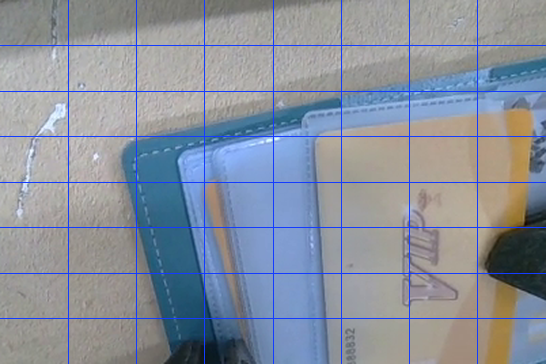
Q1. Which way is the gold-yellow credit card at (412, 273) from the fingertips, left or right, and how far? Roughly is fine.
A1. 5 cm to the right

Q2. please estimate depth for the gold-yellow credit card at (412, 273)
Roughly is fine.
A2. 14 cm

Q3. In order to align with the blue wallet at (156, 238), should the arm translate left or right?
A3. Left

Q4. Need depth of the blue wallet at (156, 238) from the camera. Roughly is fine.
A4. 14 cm

